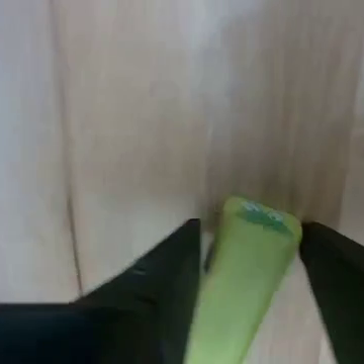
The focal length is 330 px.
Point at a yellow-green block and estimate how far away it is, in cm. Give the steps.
Location: (249, 252)
Edge pixels: (202, 277), (272, 298)
Span in the image = √((272 - 202)² + (298 - 277)²) = 73 px
Actual span ≈ 2.0 cm
Depth = focal length × actual span / span in the image = 330 × 2.0 / 73 = 9.0 cm
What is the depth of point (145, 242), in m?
0.091
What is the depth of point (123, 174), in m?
0.083
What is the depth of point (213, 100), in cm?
7.4
